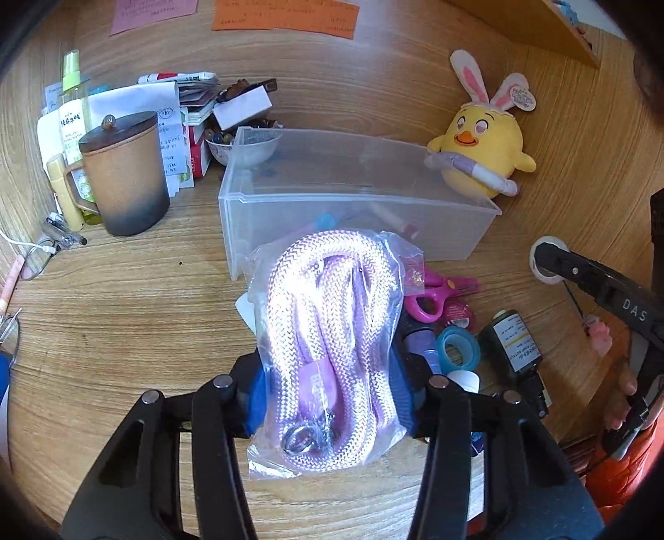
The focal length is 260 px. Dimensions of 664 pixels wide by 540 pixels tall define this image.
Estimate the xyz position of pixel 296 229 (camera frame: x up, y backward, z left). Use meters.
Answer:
(0.029, -0.180, 0.025)

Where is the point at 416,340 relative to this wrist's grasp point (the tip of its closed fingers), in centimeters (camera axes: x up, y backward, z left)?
(-1.3, -3.1, -5.7)

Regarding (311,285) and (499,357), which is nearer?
(311,285)

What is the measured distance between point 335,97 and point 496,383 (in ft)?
1.402

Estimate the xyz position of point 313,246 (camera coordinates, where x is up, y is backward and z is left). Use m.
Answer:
(0.009, -0.097, 0.007)

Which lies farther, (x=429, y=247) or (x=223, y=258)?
(x=429, y=247)

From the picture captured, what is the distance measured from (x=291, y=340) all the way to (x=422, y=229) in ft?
0.543

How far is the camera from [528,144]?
316 millimetres

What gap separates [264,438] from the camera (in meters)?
0.074

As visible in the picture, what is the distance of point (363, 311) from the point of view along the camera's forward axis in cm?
9.5

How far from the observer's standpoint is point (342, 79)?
1.047ft

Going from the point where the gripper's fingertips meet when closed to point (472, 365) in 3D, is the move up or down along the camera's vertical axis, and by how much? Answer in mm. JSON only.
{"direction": "down", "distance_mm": 35}

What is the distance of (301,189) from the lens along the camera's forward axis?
306mm

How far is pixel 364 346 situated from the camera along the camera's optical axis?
91mm

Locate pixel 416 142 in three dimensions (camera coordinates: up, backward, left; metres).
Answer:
(0.244, -0.429, -0.163)

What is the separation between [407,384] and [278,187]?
0.280 m

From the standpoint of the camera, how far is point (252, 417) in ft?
0.226

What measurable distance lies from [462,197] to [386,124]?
21.9cm

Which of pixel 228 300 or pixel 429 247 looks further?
pixel 429 247

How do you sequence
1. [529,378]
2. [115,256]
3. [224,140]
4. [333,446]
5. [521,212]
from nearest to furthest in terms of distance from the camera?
[333,446] < [529,378] < [115,256] < [224,140] < [521,212]

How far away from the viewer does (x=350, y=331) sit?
91mm

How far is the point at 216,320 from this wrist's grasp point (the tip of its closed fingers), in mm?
92

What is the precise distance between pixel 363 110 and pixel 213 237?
0.319m

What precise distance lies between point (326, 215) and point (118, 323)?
0.606ft

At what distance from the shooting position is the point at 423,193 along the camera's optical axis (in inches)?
13.47

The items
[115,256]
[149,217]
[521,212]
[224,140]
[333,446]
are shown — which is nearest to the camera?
[333,446]

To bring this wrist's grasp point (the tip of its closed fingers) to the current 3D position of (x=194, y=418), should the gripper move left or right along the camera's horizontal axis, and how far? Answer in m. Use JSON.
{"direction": "left", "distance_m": 0.039}
